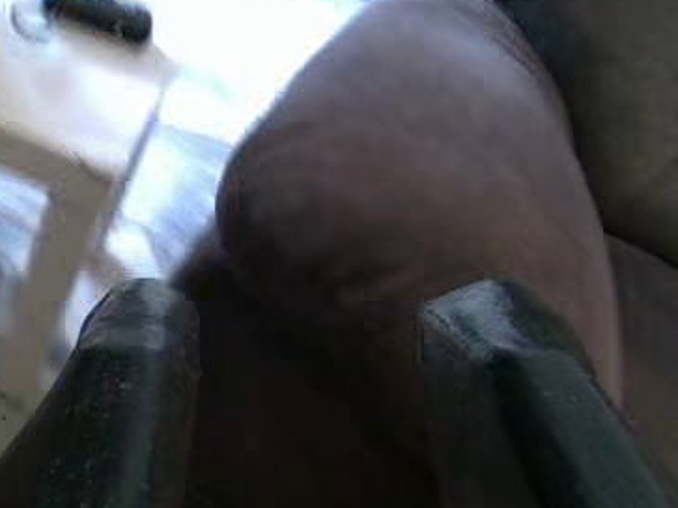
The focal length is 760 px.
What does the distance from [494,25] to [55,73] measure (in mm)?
416

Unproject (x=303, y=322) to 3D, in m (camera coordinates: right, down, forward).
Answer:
(-0.017, 0.033, 0.361)

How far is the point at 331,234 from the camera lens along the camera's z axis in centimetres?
34.1

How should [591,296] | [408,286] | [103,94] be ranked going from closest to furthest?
1. [408,286]
2. [591,296]
3. [103,94]

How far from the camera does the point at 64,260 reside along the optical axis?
0.686 meters

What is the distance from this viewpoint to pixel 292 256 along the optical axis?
34.6cm

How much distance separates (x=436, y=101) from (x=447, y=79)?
0.044 meters

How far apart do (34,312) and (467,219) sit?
0.530m

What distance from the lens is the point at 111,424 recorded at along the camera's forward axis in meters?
0.063

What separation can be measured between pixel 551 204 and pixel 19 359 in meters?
0.591

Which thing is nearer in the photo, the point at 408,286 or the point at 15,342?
the point at 408,286

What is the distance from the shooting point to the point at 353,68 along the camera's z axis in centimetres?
44.3

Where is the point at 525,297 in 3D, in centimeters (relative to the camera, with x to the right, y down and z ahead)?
(2.3, 0.6, 9.7)

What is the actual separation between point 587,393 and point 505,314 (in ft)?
0.066

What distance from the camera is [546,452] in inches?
2.59

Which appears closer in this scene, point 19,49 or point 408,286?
point 408,286

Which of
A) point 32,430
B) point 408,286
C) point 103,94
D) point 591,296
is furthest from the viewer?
point 103,94

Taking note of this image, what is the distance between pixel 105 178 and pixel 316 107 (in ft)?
0.962

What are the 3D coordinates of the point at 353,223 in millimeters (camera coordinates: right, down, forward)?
(6, -13, 341)

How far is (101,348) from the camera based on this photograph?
75 mm

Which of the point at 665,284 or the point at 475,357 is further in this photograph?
the point at 665,284

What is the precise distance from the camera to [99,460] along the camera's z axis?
0.060 m

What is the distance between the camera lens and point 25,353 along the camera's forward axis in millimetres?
768
